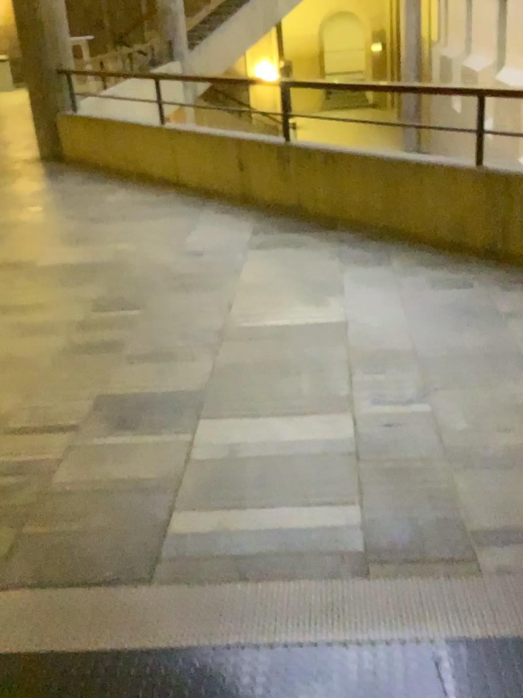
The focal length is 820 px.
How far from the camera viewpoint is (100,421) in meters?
3.15

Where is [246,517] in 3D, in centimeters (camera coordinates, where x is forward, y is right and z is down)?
(249, -5, 51)

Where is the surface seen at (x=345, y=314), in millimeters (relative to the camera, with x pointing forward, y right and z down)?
(3986, 411, -169)

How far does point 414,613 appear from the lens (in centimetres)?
203

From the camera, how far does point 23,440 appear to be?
3.06 m

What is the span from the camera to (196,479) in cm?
272

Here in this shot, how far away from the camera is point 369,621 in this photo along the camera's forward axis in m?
2.02

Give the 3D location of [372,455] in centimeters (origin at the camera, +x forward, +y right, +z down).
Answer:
(276, 38, 36)

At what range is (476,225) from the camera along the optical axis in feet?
15.8

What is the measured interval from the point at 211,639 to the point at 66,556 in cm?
61

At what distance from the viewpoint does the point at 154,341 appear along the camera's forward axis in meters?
3.85

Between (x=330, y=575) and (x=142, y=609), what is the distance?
50 centimetres

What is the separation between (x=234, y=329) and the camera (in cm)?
391

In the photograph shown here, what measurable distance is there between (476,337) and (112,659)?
7.38 ft

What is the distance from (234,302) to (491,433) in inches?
70.0

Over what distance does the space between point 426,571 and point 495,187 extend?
3075mm

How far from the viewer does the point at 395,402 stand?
122 inches
